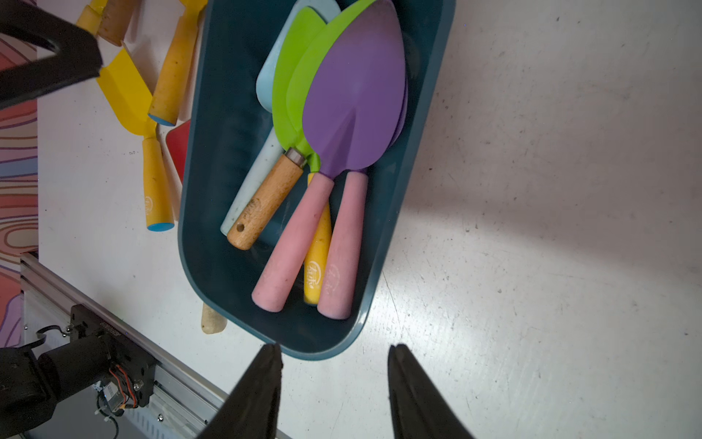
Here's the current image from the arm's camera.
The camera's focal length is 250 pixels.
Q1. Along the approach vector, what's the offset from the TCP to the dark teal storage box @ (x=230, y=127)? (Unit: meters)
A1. 0.157 meters

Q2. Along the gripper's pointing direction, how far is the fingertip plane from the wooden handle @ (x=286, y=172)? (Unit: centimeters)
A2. 12.9 centimeters

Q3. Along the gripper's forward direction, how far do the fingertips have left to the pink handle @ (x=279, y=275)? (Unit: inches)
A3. 3.2 inches

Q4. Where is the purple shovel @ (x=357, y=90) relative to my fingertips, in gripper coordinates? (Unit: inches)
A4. right: 0.4 inches / up: 3.4 inches / forward: 5.1 inches

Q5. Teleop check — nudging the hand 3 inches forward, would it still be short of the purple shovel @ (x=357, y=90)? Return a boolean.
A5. true

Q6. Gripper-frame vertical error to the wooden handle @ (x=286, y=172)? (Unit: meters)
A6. up: 0.031 meters

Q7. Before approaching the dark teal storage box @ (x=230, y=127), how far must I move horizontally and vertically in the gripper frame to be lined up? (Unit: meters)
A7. left: 0.095 meters / up: 0.059 meters

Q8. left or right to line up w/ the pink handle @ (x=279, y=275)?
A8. left

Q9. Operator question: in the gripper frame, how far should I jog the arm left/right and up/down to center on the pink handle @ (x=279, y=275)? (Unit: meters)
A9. left: 0.046 meters / down: 0.028 meters

